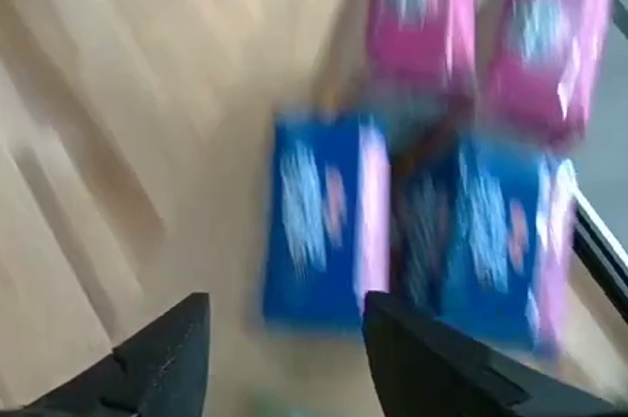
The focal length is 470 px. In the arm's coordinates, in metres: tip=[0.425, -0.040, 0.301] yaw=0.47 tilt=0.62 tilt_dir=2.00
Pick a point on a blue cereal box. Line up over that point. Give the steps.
Blue cereal box: at (329, 231)
Spot straight below the gripper: (252, 343)
Offset right in the image: about 0.018 m
Offset up in the image: about 0.030 m
Image right, in the arm's axes = (cos(yaw), sin(yaw)) = (cos(0.47), sin(0.47)) = (0.892, 0.453)
Image up, in the arm's axes = (-sin(yaw), cos(yaw)) = (-0.453, 0.892)
Move = offset right * image right + offset up * image up = 0.018 * (0.892, 0.453) + 0.030 * (-0.453, 0.892) = (0.002, 0.035) m
Target = tip + move = (0.425, -0.040) + (0.002, 0.035) = (0.427, -0.005) m
Length of the move = sqrt(0.002^2 + 0.035^2) = 0.035 m
Lined up to begin with (within 0.02 m)? 0.035 >= 0.02, so no
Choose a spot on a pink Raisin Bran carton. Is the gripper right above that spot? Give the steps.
Pink Raisin Bran carton: at (555, 19)
Spot straight below the gripper: (252, 343)
Offset right in the image: about 0.102 m
Offset up in the image: about 0.108 m
Image right, in the arm's axes = (cos(yaw), sin(yaw)) = (cos(0.47), sin(0.47)) = (0.892, 0.453)
Image up, in the arm's axes = (-sin(yaw), cos(yaw)) = (-0.453, 0.892)
Move = offset right * image right + offset up * image up = 0.102 * (0.892, 0.453) + 0.108 * (-0.453, 0.892) = (0.042, 0.143) m
Target = tip + move = (0.425, -0.040) + (0.042, 0.143) = (0.467, 0.103) m
Length of the move = sqrt(0.042^2 + 0.143^2) = 0.149 m
Lined up (within 0.02 m)? 0.149 >= 0.02, so no
